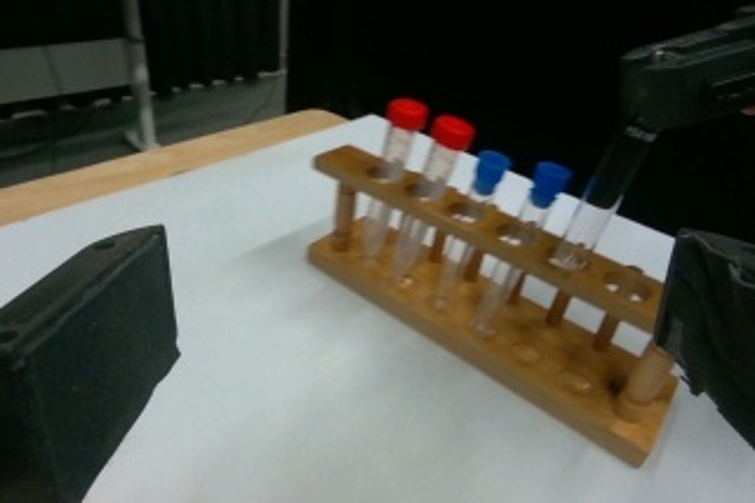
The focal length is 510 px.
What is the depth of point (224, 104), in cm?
229.3
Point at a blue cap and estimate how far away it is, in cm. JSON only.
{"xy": [551, 175], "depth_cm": 25.4}
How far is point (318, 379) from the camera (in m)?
0.287
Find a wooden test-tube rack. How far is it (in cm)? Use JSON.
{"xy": [603, 386], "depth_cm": 28.6}
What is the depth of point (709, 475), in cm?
26.2
